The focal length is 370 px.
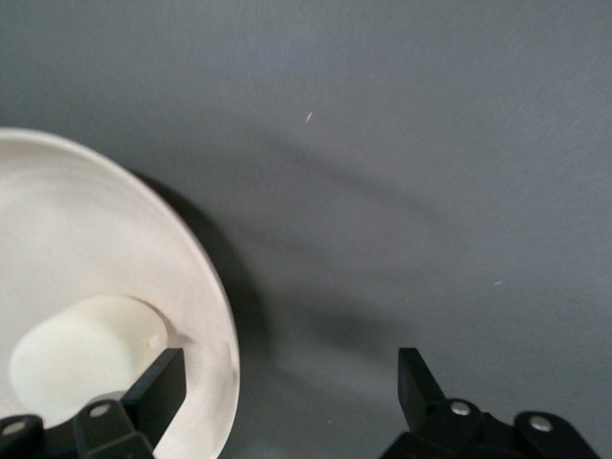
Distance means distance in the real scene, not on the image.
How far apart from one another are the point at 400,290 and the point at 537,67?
109 mm

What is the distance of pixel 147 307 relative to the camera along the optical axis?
195 mm

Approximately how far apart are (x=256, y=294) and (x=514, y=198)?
5.04 inches

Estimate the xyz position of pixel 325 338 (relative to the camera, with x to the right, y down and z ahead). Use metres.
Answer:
(0.009, 0.054, 0.188)

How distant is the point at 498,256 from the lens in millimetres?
165

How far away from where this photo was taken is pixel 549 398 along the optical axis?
0.176m

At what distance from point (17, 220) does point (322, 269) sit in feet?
0.547

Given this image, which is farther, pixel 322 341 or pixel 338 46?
pixel 322 341

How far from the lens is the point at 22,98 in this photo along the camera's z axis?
0.186 m

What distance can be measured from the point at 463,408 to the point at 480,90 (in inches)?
4.80

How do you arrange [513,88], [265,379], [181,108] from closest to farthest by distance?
[513,88]
[181,108]
[265,379]

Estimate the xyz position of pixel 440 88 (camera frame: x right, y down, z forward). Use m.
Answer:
(0.055, -0.060, 0.154)

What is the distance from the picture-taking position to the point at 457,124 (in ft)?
0.512

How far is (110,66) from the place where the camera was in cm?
17.5

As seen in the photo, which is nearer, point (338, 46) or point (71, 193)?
point (338, 46)

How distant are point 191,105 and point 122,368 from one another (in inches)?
4.86

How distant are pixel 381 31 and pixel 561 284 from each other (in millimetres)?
136

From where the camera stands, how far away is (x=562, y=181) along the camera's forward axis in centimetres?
15.4

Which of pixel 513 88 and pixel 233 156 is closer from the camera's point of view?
pixel 513 88

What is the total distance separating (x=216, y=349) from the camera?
18.7 centimetres

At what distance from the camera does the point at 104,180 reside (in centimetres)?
17.6

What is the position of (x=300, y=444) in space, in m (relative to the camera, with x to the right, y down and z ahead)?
(-0.004, 0.119, 0.205)

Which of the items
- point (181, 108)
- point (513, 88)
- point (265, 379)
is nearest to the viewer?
point (513, 88)
